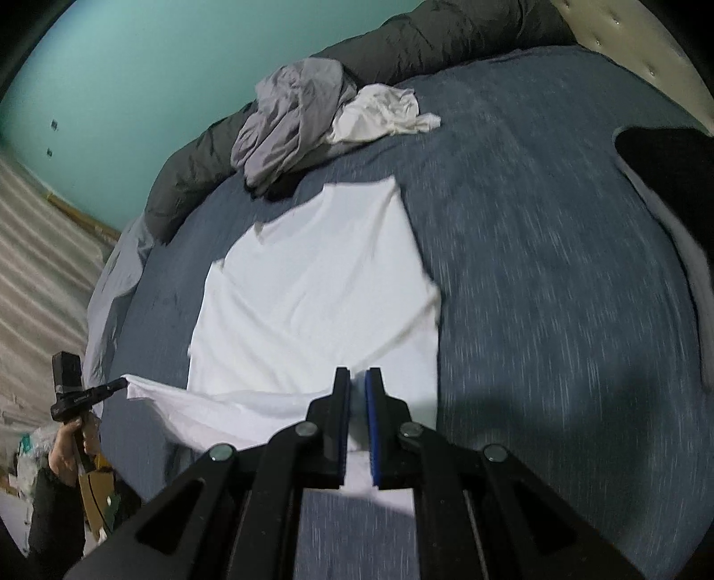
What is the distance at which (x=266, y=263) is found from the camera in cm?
47.5

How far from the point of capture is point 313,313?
366 millimetres

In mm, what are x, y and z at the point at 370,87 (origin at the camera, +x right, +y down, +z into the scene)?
(32, -517, 502)

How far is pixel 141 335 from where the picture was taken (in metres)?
0.759

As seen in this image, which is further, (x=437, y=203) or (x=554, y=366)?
(x=437, y=203)

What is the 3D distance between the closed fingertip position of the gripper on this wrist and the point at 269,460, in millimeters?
68

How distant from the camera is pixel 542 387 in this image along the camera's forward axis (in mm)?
190

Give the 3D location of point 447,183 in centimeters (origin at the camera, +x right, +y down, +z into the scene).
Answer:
(12.9, -17.3, 35.1)

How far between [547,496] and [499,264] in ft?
0.850

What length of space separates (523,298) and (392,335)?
143 mm

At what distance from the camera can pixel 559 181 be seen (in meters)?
0.255

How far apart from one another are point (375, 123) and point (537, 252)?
16.94 inches

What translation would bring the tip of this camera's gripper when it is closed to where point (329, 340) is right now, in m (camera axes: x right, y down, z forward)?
(-0.035, 0.007, 0.206)

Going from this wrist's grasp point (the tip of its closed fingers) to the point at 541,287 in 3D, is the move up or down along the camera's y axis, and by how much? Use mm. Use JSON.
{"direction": "up", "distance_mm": 54}

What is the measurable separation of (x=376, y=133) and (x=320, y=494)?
0.619 metres

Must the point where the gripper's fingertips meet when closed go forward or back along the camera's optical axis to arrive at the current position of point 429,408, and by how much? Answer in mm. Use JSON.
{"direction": "forward", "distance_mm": 107}

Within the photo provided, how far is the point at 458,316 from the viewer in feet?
0.888

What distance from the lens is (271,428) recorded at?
0.126 metres

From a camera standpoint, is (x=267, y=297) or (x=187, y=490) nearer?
(x=187, y=490)

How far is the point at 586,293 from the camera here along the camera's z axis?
0.196 m

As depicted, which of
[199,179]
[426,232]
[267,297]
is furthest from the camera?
[199,179]

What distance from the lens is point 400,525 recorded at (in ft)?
0.642

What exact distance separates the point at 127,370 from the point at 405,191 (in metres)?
1.070

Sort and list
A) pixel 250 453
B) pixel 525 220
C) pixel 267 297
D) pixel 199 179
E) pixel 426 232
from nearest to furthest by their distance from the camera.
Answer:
1. pixel 250 453
2. pixel 525 220
3. pixel 426 232
4. pixel 267 297
5. pixel 199 179

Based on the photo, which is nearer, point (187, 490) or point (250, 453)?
point (187, 490)

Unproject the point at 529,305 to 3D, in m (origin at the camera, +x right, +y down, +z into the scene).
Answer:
(0.168, 0.000, 0.230)

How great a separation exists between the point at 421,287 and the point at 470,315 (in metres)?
0.060
